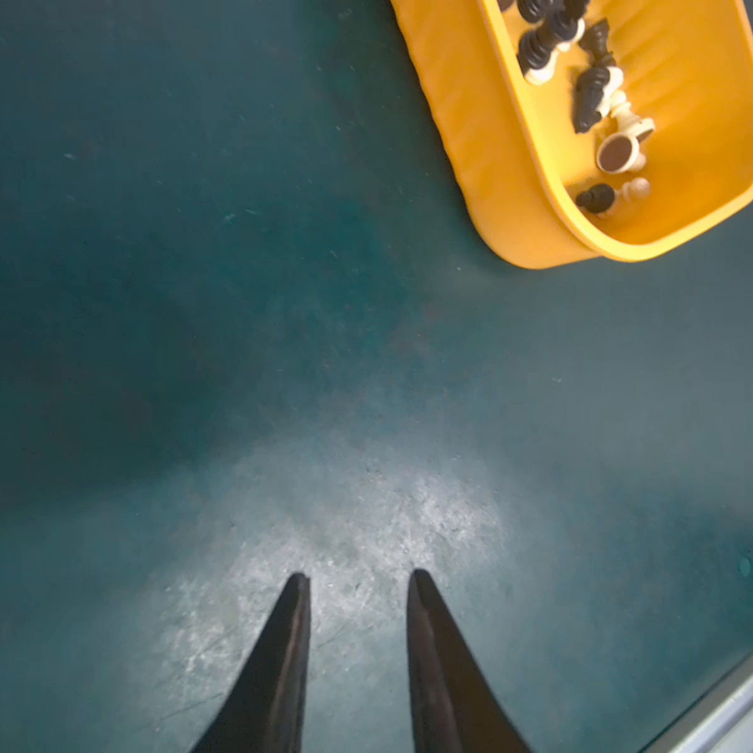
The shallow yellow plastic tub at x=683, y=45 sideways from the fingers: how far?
17.9 cm to the right
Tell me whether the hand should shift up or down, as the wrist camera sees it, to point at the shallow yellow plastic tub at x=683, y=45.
up
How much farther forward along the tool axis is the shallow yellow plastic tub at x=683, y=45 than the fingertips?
21.8 cm
